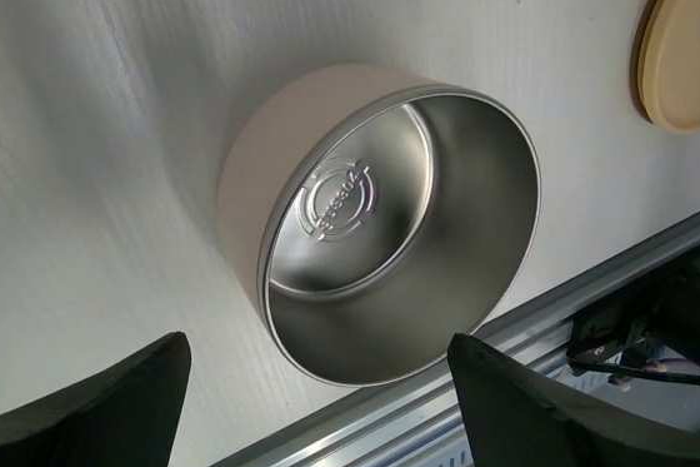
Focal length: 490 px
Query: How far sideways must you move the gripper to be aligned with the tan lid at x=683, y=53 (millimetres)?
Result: right 194
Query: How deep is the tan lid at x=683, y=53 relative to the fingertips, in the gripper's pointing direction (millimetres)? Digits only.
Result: 184
